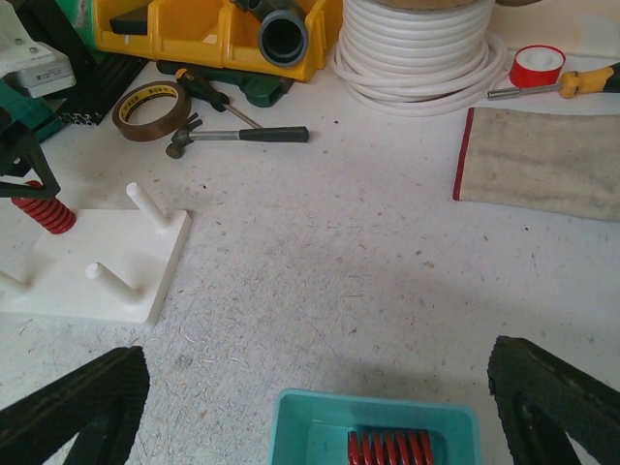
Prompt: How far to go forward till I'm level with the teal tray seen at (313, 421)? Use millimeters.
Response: 102mm in the pointing direction.

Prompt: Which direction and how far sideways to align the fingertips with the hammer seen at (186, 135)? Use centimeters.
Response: Roughly 15.1cm to the left for the hammer seen at (186, 135).

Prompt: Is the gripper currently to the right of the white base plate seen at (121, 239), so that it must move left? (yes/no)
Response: yes

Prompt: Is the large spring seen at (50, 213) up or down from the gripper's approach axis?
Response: To aim directly at the large spring seen at (50, 213), the end effector must shift, in its own frame, down.

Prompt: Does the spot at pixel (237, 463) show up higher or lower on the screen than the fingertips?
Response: The spot at pixel (237, 463) is lower in the picture.

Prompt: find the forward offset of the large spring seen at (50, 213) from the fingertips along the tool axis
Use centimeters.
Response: About 26.3cm.

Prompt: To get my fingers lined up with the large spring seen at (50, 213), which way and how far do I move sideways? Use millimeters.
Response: Approximately 261mm to the left.

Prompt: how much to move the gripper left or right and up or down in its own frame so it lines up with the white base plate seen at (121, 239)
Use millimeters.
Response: To center the white base plate seen at (121, 239) on the tool axis, the gripper moves 194mm to the left and 106mm down.

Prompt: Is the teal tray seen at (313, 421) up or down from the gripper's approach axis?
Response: For pointing at the teal tray seen at (313, 421), the required vertical shift in the end effector's frame is down.

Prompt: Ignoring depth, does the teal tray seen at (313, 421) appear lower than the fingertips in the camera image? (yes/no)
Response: Yes.

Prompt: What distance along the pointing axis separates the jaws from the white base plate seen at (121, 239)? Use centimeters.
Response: Close to 26.0cm.

